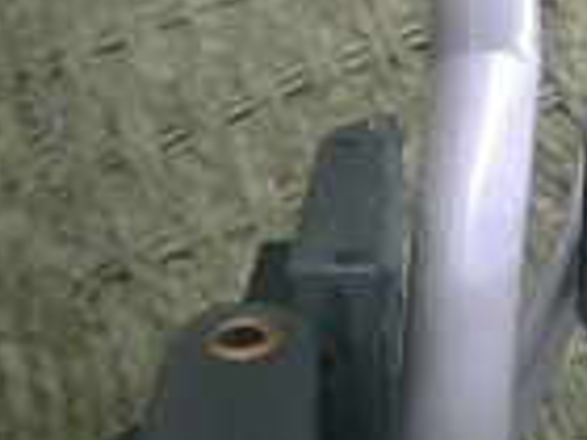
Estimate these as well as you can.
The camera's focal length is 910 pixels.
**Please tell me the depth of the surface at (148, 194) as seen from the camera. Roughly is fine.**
Approx. 0.19 m.

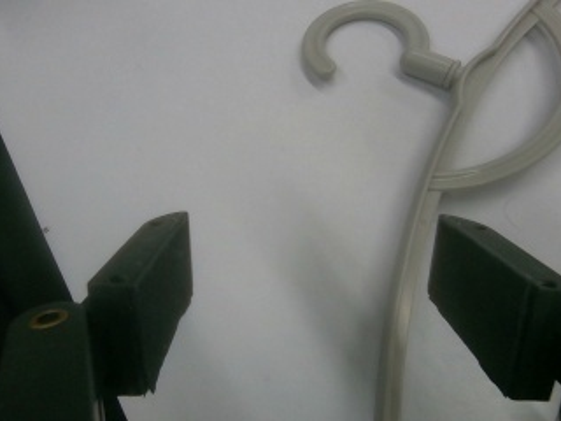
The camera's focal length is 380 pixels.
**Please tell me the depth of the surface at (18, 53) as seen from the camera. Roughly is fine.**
Approx. 0.23 m.

